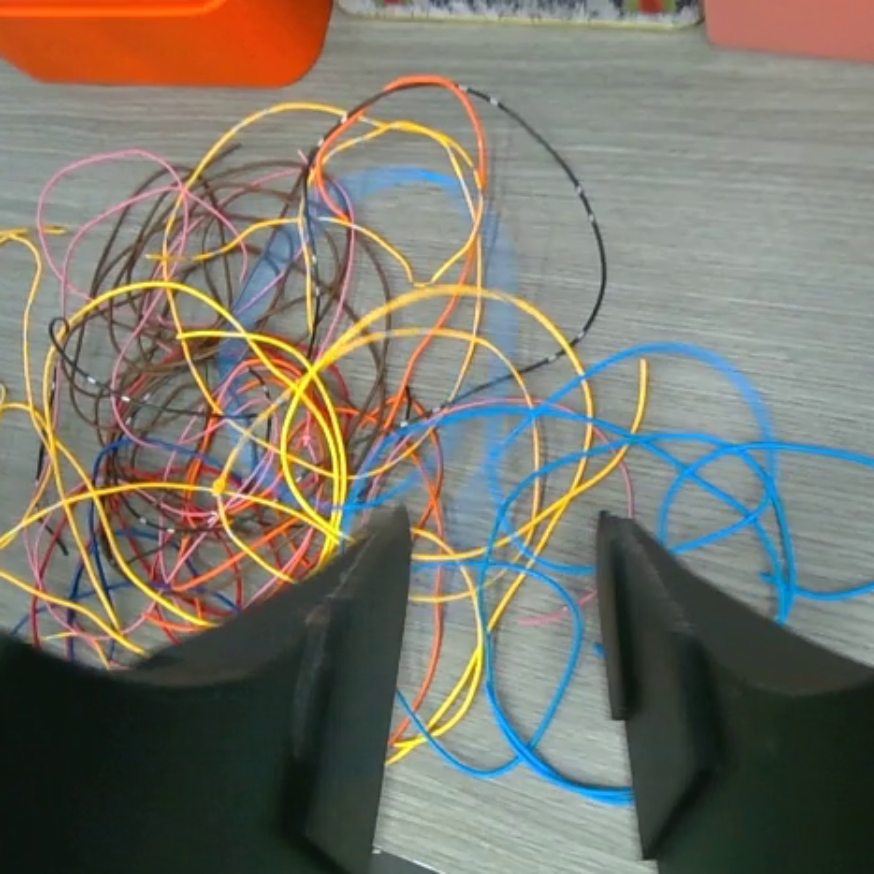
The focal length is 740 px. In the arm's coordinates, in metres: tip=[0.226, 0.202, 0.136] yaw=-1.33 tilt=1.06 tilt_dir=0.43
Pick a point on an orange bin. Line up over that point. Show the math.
Orange bin: at (103, 42)
Going straight down, the gripper lands at: (618, 549)
Offset right in the picture: about -0.216 m
Offset up in the picture: about 0.219 m
Picture right, in the arm's axes = (cos(yaw), sin(yaw)) = (cos(-1.33), sin(-1.33)) = (0.238, -0.971)
Picture up, in the arm's axes = (-sin(yaw), cos(yaw)) = (0.971, 0.238)
Move = offset right * picture right + offset up * picture up = -0.216 * (0.238, -0.971) + 0.219 * (0.971, 0.238) = (0.161, 0.262) m
Target = tip + move = (0.226, 0.202) + (0.161, 0.262) = (0.387, 0.464) m
Length of the move = sqrt(0.161^2 + 0.262^2) = 0.308 m
Lined up to begin with (within 0.02 m)? 0.308 >= 0.02, so no
